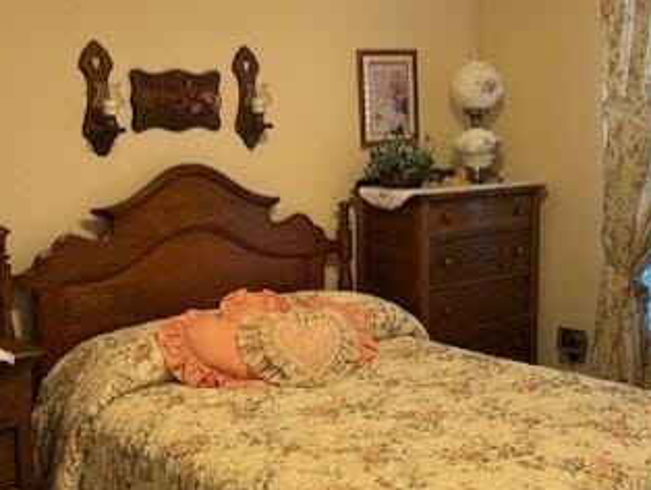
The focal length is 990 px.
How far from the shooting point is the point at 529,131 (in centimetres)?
412

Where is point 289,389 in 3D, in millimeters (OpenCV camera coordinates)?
(-101, 414, 2887)

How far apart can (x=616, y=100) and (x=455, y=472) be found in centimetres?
198

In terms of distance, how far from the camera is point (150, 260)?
336cm

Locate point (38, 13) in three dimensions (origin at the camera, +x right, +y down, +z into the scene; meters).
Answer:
(-0.89, -0.72, 3.17)

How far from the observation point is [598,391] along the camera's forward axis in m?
2.77

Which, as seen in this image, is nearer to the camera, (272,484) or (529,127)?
(272,484)

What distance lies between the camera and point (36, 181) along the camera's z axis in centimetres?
321

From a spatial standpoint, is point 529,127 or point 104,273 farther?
point 529,127

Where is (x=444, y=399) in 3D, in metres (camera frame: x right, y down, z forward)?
(0.33, 0.43, 2.74)

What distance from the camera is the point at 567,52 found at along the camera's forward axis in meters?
3.93

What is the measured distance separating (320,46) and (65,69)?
1.02 m

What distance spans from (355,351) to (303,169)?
972 millimetres

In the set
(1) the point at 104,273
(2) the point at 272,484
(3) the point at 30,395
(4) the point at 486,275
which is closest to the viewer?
(2) the point at 272,484

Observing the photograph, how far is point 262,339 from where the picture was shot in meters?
2.98

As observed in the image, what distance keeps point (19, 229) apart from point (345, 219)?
4.05ft

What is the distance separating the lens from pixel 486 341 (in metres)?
3.97

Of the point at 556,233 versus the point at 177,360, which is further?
the point at 556,233

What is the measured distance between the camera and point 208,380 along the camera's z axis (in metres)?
2.92

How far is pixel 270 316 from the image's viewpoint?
3081mm

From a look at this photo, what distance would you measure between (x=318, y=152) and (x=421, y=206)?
0.49 meters

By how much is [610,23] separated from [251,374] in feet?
6.24

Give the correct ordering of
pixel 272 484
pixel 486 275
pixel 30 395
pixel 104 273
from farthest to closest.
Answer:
pixel 486 275
pixel 104 273
pixel 30 395
pixel 272 484
